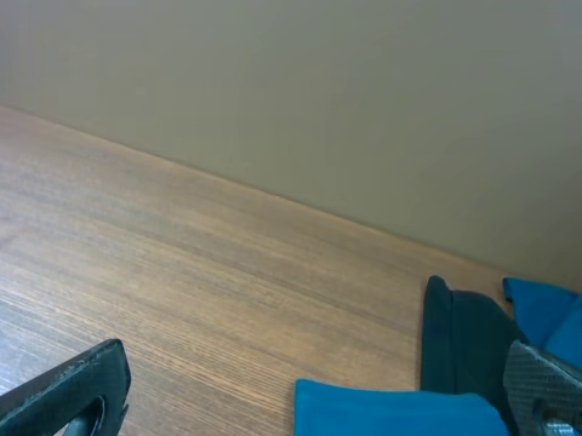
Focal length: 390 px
Question: Which is closer to the end-of-arm tool, the black garment seen at <471, 332> or the dark blue garment seen at <336, 411>?
Answer: Considering the black garment seen at <471, 332> and the dark blue garment seen at <336, 411>, the one nearest the gripper tips turns out to be the dark blue garment.

